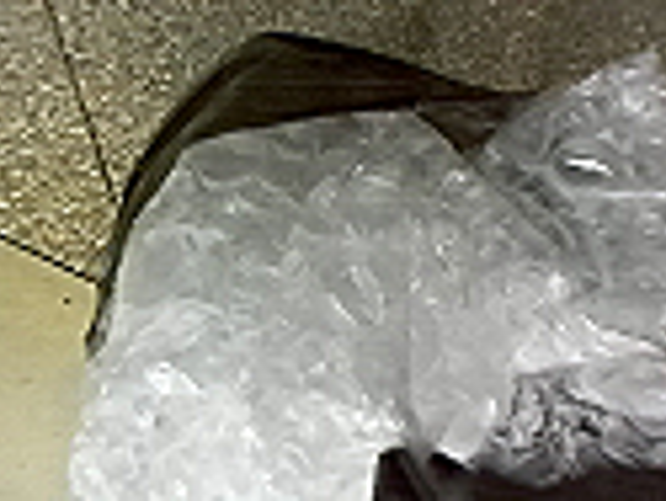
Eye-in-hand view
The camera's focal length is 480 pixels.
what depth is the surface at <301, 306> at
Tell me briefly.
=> Estimated at 14 centimeters.
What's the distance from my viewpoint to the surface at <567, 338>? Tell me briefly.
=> 15 centimeters from the camera.
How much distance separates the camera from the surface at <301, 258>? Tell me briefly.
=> Approximately 14 centimeters.
